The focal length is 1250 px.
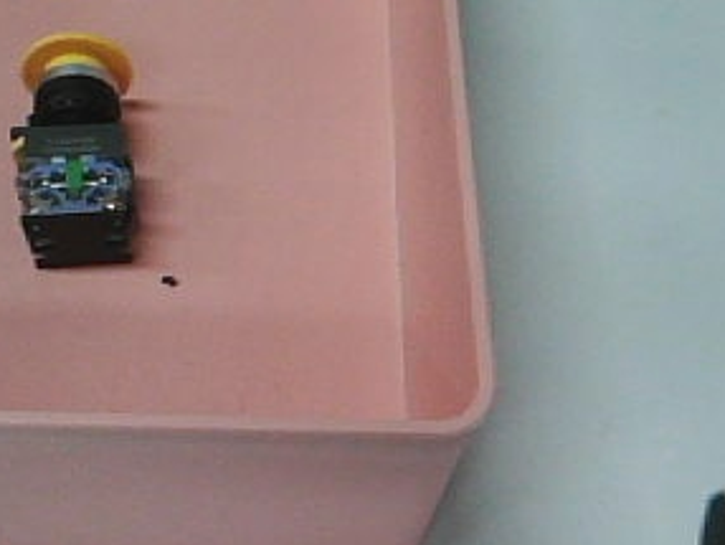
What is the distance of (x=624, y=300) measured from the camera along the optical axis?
42.8 cm

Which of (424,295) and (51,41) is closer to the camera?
(424,295)

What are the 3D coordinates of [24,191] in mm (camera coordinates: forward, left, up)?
(399, 109, 26)

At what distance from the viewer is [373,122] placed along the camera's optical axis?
466 millimetres

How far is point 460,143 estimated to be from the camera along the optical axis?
0.323m

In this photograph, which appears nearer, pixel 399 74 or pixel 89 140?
pixel 89 140

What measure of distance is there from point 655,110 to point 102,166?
0.212 m

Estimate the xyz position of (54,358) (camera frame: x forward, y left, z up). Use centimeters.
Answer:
(39.8, 9.9, -2.8)

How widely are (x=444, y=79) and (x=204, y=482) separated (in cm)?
13.3

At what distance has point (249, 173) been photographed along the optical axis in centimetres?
44.9

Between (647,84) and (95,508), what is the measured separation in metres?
0.284

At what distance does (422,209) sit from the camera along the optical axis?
38.1cm

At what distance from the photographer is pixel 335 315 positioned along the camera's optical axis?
413 mm

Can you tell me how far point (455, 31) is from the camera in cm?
35.0

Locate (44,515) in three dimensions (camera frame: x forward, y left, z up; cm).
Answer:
(31.6, 8.1, -6.2)

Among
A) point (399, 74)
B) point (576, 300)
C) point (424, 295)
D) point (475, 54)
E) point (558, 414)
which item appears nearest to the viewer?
point (424, 295)

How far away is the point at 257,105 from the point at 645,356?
17.0 centimetres

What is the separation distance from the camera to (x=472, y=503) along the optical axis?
37.8cm

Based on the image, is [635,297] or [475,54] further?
[475,54]

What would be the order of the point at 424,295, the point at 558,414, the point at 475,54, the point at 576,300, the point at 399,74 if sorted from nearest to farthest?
the point at 424,295
the point at 558,414
the point at 576,300
the point at 399,74
the point at 475,54

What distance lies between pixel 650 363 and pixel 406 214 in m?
0.094

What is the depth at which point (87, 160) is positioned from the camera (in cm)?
40.7

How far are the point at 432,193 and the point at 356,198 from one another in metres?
0.082
